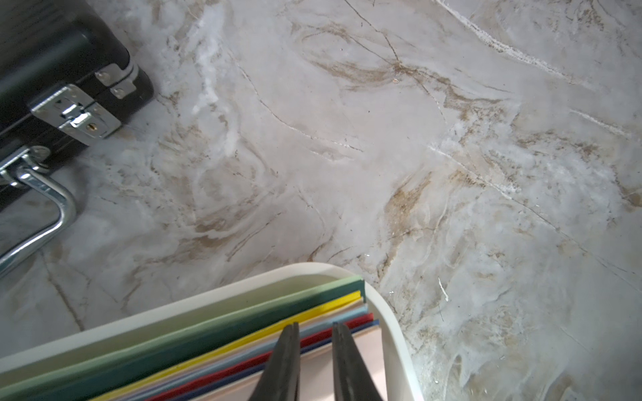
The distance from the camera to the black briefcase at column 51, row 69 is 12.6 centimeters.
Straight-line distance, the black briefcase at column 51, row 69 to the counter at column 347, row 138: 19.0 centimeters.
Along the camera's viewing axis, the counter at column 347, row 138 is 19.9 centimeters out.
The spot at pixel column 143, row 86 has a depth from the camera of 17.0 centimeters.
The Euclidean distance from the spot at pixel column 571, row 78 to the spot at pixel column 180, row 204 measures 39.3 centimeters.
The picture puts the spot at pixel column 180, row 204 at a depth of 17.7 centimeters.
